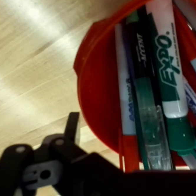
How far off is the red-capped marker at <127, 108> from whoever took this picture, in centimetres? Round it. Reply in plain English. The camera is separated from the red-capped marker at <127, 108> by 15 cm.
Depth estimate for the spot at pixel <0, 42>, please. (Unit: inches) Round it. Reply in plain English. From the viewpoint of this photo, the spot at pixel <0, 42> is 8 in away.
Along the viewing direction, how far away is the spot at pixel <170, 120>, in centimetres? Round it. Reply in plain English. The spot at pixel <170, 120> lies at roughly 14 cm from the camera.
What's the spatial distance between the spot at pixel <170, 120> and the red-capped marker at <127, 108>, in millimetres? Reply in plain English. The actual distance between the spot at pixel <170, 120> and the red-capped marker at <127, 108> is close to 31 mm.
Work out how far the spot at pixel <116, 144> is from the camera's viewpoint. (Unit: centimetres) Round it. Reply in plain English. From where the picture was taken, the spot at pixel <116, 144> is about 17 cm away.
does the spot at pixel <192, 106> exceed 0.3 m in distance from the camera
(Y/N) N
